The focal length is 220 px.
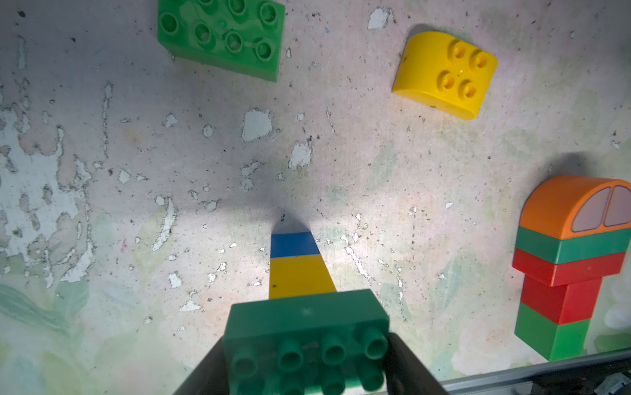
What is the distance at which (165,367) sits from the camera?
19.1 cm

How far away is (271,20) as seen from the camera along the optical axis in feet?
0.399

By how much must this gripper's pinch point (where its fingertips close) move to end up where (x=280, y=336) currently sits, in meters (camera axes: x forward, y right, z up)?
(-0.021, -0.010, 0.011)

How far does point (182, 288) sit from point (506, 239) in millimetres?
278

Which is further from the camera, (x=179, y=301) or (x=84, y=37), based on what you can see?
(x=179, y=301)

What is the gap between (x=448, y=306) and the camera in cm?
20.9

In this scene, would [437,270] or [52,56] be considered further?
[437,270]

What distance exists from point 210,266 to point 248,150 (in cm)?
8.8

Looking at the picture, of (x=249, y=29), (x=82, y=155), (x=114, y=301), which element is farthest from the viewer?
(x=114, y=301)

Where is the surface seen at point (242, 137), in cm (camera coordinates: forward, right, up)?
(15.1, -4.5, 4.7)

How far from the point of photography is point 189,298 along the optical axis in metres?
0.177

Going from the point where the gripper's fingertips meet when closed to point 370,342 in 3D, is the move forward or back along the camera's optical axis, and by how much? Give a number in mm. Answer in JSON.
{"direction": "back", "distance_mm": 18}

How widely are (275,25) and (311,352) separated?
0.149 metres

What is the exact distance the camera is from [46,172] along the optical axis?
0.142m

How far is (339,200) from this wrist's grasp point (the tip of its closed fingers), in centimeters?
9.7

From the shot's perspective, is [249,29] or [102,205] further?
[102,205]

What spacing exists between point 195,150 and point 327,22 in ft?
0.377

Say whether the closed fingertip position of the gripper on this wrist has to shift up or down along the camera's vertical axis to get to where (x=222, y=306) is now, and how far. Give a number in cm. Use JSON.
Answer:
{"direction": "down", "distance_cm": 2.2}

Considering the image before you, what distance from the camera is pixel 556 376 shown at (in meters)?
0.248

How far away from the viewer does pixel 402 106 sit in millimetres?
157

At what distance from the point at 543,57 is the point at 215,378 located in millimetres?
267

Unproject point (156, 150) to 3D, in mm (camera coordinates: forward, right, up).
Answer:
(147, -101, 38)

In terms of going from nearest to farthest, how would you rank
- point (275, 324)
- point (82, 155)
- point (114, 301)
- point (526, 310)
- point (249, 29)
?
point (275, 324) → point (249, 29) → point (82, 155) → point (114, 301) → point (526, 310)

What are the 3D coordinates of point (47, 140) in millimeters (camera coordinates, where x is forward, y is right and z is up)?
(138, -163, 42)

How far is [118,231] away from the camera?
0.157 m

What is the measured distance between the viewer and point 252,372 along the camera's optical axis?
0.234 ft

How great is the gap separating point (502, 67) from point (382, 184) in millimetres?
113
